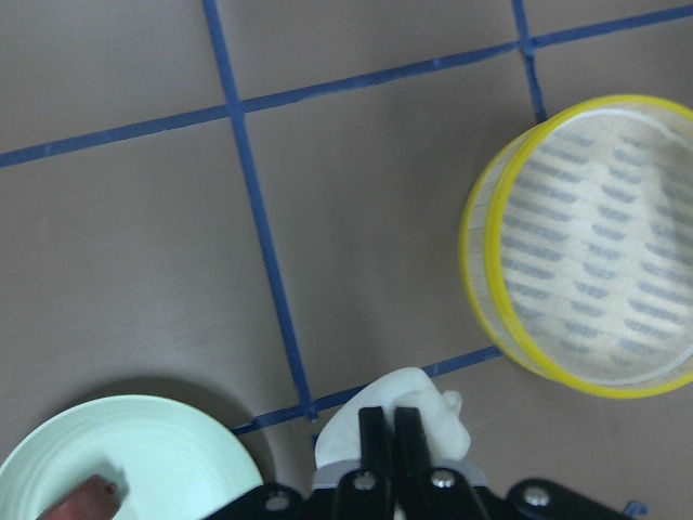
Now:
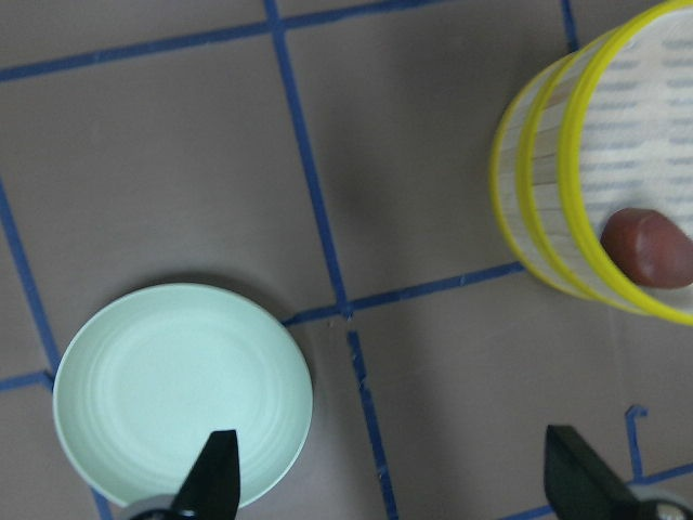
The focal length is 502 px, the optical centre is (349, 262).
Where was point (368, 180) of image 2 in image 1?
[329, 268]
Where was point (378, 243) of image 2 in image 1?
[343, 334]
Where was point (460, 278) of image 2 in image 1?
[434, 368]
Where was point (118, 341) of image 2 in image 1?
[57, 460]
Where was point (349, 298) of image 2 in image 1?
[313, 397]
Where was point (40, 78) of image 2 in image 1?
out of view
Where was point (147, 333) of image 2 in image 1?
[90, 448]
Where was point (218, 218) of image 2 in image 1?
[167, 316]
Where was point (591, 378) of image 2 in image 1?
[585, 470]
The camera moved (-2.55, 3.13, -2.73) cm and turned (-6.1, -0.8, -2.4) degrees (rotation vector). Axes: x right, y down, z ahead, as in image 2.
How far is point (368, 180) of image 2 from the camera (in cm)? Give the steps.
Same point in image 1: (329, 268)
Lens distortion: small
With the camera's turn undone = (329, 268) rotated by (6.1, 0.8, 2.4) degrees = (337, 214)
Disparity in y = 214 - 180 = 34 px
Pixels from centre = 214 - 262 = -48 px
Depth = (focal length * move down - pixels from centre * move ahead) / disparity = (502 * 3.13 - (-48) * (-2.73)) / 34 = (1571.26 - 131.04) / 34 = 1440.22 / 34 = 42.4 cm
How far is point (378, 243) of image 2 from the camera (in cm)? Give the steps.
Same point in image 1: (343, 334)
Lens distortion: small
With the camera's turn undone = (343, 334) rotated by (6.1, 0.8, 2.4) degrees = (348, 280)
Disparity in y = 280 - 243 = 37 px
Pixels from centre = 280 - 262 = 18 px
Depth = (focal length * move down - pixels from centre * move ahead) / disparity = (502 * 3.13 - 18 * (-2.73)) / 37 = (1571.26 - (-49.14)) / 37 = 1620.4 / 37 = 43.8 cm
